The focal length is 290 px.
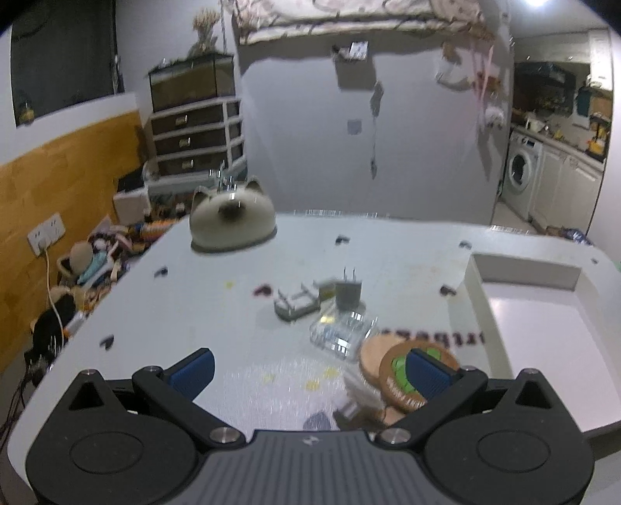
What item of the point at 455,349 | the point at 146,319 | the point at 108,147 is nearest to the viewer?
the point at 455,349

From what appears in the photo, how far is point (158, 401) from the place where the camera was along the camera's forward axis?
7.1 cm

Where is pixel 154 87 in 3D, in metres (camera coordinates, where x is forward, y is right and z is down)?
(0.827, -0.614, -0.773)

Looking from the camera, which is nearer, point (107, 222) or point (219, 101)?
point (219, 101)

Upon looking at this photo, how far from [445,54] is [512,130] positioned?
2296 millimetres

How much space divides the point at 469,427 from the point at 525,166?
310.6 centimetres

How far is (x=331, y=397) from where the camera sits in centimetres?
29.7

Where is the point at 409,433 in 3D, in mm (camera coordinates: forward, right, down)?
(61, 24, 36)

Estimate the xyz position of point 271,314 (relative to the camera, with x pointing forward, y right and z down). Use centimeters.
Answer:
(40.4, -5.3, 4.3)

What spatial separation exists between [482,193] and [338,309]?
108.4 centimetres

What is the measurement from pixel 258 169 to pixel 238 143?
0.170 metres

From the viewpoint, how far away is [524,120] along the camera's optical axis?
1993 millimetres

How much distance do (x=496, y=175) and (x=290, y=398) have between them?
1.254 meters

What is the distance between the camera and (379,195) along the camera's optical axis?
1.188 meters

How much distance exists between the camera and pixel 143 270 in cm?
50.8

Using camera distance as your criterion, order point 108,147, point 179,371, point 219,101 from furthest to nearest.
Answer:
point 108,147, point 219,101, point 179,371

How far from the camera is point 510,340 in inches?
12.91

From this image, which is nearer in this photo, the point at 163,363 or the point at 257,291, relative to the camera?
the point at 163,363

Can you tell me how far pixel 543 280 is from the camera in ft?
1.311

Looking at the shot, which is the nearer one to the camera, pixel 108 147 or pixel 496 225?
pixel 108 147

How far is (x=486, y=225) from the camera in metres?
1.161

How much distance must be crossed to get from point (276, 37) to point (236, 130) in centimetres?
42.5

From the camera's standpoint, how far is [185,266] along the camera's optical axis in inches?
20.13
